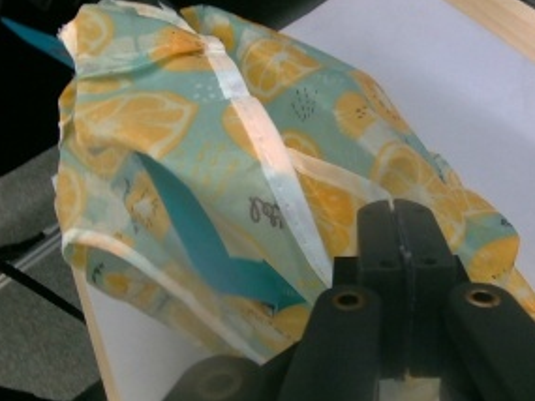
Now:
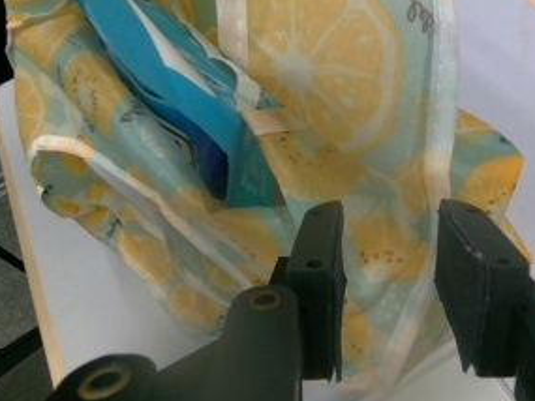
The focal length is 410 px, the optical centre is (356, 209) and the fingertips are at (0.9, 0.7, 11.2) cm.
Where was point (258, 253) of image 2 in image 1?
[292, 334]
